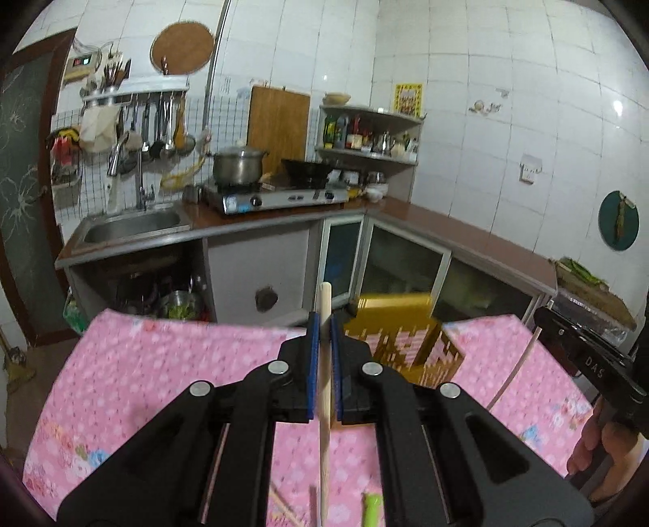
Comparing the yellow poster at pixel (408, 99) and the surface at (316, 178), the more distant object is the yellow poster at pixel (408, 99).
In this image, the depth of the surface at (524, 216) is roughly 3.8 ft.
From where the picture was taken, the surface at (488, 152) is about 4.1 ft away.
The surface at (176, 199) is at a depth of 3.9 ft.
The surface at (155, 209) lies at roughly 3.3 ft from the camera.
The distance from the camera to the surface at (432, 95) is 4.6 ft.
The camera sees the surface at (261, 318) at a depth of 4.3 ft.
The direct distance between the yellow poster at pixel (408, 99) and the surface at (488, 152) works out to 2.4 ft.
